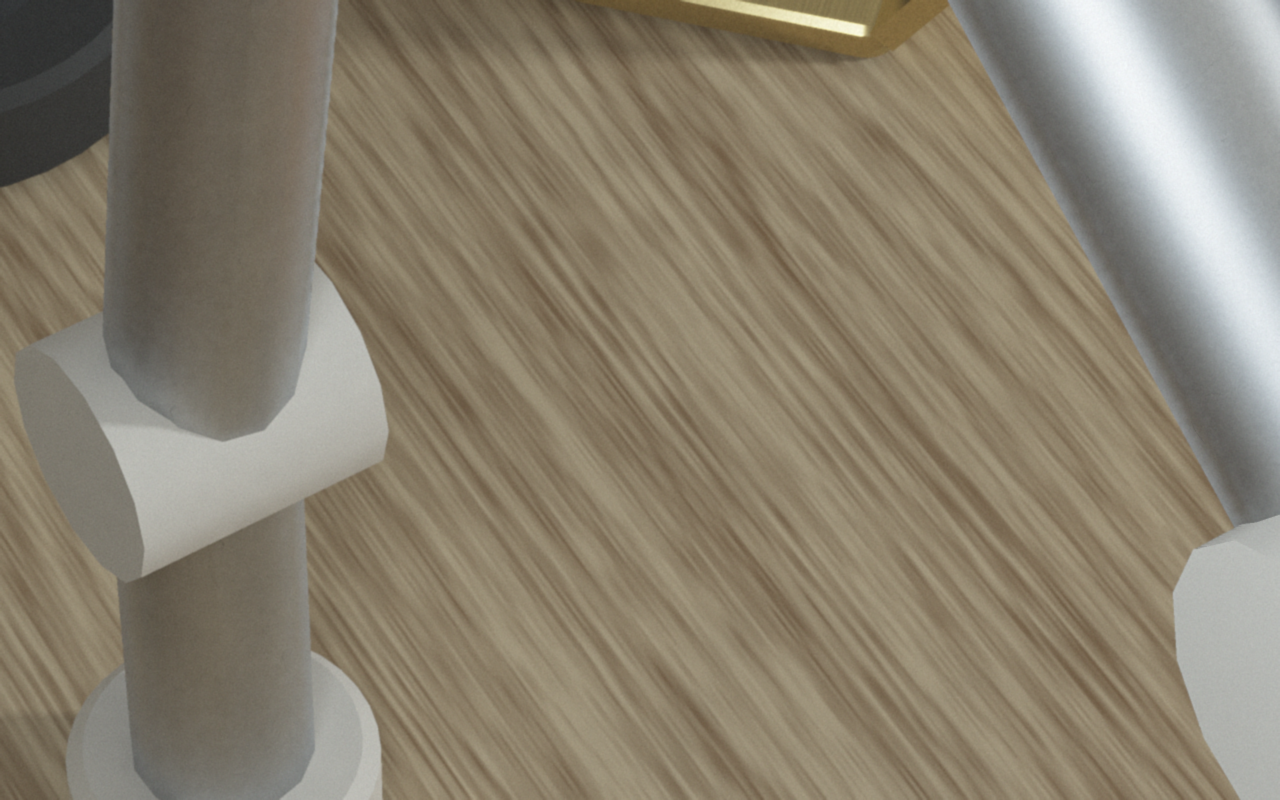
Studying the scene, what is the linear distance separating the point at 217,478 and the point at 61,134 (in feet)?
0.94

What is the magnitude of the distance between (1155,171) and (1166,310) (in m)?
0.02

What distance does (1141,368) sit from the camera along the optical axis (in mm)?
1317

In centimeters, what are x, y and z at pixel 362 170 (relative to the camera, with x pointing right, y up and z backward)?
(-7.3, 6.0, -135.8)

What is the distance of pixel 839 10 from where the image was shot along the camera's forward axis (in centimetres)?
138.3

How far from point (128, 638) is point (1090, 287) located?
309mm

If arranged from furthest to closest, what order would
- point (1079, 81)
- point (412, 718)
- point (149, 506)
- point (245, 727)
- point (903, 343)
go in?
point (903, 343)
point (412, 718)
point (245, 727)
point (149, 506)
point (1079, 81)

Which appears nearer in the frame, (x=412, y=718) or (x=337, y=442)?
(x=337, y=442)

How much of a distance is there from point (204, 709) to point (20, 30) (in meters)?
0.26

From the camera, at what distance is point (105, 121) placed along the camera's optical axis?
4.445 feet

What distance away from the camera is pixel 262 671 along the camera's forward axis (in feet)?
3.74

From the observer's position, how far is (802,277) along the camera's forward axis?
1.34m

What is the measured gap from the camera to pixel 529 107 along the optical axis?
4.508 feet

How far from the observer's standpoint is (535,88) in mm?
1379

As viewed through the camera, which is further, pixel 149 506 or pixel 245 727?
pixel 245 727

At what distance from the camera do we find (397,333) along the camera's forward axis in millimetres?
1320

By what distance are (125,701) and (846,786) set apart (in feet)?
0.56

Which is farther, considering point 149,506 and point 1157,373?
point 149,506

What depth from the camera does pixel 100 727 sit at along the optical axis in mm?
1191

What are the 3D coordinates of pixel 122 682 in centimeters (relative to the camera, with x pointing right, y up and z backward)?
(-12.0, -6.5, -120.0)

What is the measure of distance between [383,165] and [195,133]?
0.37m

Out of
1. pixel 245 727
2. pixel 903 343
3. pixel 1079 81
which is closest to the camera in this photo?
pixel 1079 81

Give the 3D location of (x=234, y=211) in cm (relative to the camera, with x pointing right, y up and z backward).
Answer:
(-7.9, 3.7, -100.7)
